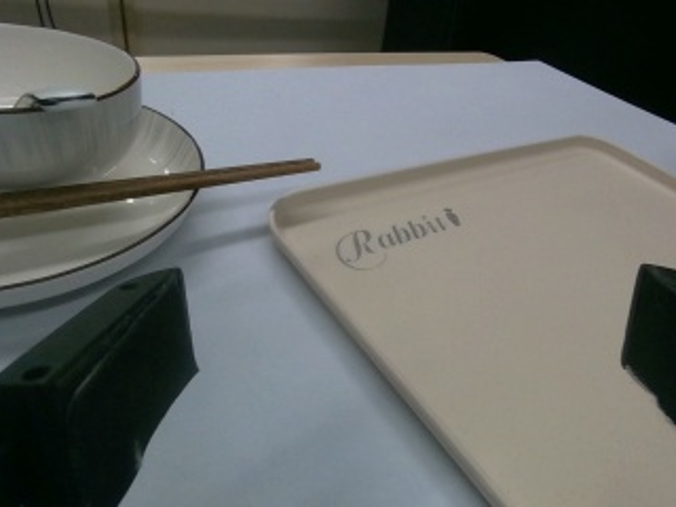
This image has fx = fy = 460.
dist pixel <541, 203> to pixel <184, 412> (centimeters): 29
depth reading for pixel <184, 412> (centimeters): 17
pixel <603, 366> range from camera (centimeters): 22
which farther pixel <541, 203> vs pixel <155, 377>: pixel <541, 203>
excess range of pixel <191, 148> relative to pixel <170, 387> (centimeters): 18
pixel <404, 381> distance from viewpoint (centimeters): 19
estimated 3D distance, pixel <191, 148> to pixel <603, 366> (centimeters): 25
